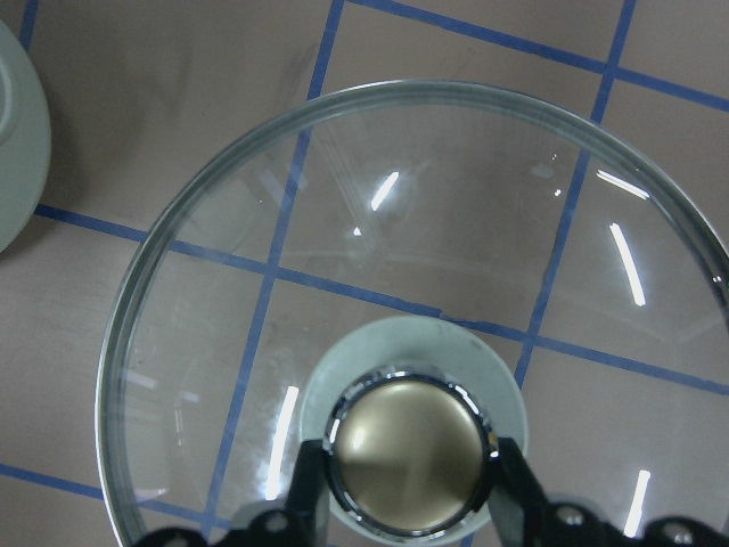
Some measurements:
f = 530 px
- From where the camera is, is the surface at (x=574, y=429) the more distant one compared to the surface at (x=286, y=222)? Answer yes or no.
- Yes
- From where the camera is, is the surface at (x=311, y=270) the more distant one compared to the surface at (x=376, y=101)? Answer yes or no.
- Yes
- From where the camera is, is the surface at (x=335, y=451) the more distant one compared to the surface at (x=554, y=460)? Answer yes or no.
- No
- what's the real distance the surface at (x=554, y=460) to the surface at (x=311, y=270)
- About 281 millimeters
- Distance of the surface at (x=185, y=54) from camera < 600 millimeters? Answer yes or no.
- Yes
